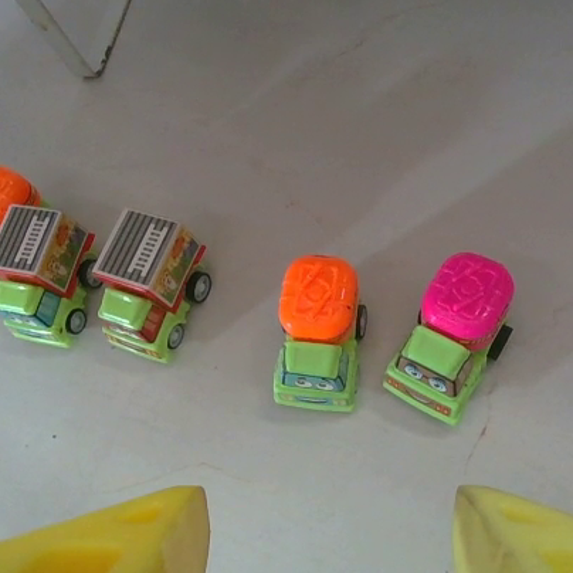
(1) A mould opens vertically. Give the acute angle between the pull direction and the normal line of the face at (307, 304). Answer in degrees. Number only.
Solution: 2
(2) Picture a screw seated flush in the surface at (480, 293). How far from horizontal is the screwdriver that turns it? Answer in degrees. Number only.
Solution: 86
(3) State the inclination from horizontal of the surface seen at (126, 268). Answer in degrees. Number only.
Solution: 0
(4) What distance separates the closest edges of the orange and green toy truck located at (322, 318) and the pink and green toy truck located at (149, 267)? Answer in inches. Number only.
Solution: 1.7
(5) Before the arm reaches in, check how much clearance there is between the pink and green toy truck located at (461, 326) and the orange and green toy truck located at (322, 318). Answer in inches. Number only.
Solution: 0.4
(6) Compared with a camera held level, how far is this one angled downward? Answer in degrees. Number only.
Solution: 62
